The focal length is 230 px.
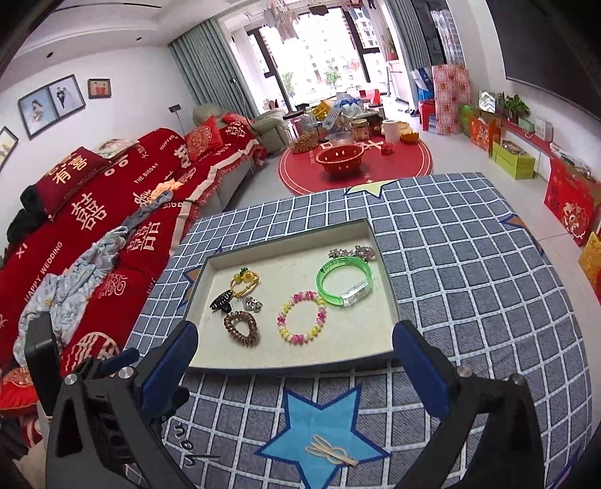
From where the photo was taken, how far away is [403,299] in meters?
0.258

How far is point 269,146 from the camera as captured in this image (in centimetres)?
231.9

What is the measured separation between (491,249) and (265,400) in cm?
36.5

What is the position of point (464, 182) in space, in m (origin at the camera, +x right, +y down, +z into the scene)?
(0.352, -0.155, 0.365)

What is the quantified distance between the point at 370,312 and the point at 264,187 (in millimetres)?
1871

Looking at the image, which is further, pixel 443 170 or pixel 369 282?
pixel 443 170

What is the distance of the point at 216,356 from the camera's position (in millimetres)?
284

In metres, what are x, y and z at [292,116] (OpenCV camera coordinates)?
(-0.007, -0.698, 1.003)

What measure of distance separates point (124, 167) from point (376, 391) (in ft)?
6.532

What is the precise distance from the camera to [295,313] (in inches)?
11.62

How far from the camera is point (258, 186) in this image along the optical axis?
2.034m

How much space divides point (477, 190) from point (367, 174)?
44.0cm

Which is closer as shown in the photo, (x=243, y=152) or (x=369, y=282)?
(x=369, y=282)

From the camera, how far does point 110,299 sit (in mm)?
716

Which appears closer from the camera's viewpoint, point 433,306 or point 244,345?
point 433,306

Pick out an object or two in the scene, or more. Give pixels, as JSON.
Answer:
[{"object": "tray", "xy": [289, 363]}]

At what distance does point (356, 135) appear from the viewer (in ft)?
3.209

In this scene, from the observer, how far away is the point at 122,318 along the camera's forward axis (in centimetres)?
70.5
